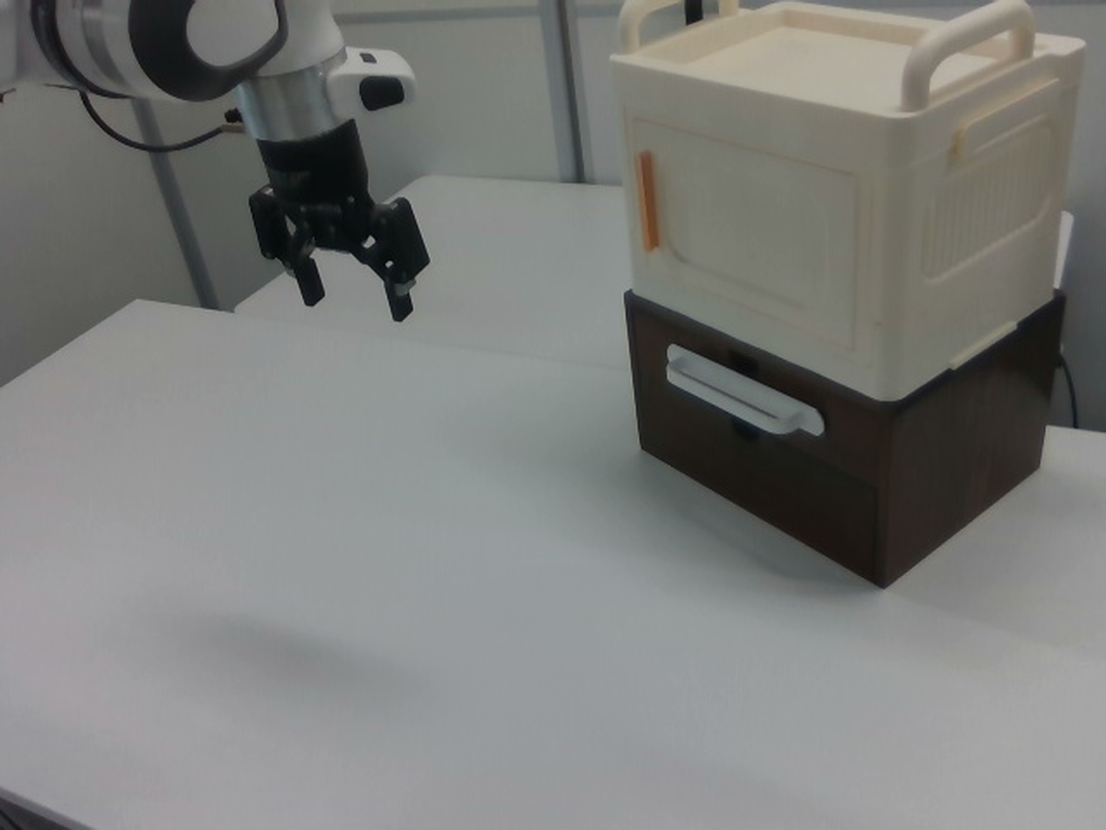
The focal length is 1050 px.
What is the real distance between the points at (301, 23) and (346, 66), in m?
0.046
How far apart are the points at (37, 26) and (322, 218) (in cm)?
23.7
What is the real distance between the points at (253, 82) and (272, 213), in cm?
14.5
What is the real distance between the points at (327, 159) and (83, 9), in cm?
19.0
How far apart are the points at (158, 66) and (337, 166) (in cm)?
16.9
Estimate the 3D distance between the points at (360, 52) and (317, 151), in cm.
8.4
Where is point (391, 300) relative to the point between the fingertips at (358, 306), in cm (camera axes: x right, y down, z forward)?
3.4, -0.2, -4.0
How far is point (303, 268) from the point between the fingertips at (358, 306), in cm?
5.6
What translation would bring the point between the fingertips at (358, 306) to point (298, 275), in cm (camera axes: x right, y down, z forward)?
-5.0, -2.6, -0.8
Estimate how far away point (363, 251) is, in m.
0.828
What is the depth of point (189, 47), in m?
0.639
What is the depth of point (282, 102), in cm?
74.1
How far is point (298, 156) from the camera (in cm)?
77.2
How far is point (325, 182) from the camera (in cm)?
78.7
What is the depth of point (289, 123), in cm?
75.0
